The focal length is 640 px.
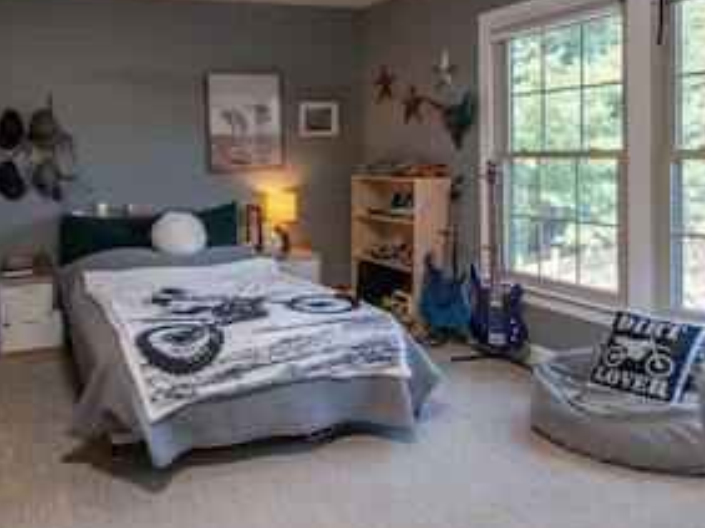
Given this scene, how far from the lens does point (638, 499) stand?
2798 mm

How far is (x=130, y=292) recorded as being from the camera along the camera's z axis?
3606mm

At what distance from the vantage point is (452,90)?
15.1 feet

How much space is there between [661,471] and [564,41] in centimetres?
233

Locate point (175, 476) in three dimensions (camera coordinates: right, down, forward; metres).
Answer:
(-0.75, 0.86, 2.67)

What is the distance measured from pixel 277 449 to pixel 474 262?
2139 millimetres

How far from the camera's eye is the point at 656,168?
3.52m

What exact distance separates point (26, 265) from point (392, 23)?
336 centimetres

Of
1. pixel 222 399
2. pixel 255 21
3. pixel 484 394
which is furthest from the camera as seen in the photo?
pixel 255 21

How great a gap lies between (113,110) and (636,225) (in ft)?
11.2

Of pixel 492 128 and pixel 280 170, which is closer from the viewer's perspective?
pixel 492 128

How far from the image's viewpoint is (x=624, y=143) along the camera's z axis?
364 centimetres

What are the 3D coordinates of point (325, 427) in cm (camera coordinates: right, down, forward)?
(-16, 70, 299)

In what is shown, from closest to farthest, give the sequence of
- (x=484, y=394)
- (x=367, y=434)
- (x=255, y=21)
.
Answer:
1. (x=367, y=434)
2. (x=484, y=394)
3. (x=255, y=21)

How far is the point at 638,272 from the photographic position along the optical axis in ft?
12.0

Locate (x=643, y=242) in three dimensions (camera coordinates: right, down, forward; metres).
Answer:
(1.42, -0.15, 3.62)

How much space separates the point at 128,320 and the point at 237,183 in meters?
2.27

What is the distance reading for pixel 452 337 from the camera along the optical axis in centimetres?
478

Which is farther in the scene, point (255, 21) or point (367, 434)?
point (255, 21)

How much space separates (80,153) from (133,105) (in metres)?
0.53

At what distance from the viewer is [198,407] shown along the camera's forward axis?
2675mm

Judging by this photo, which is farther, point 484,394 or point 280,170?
point 280,170

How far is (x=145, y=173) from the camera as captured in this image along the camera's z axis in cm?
465
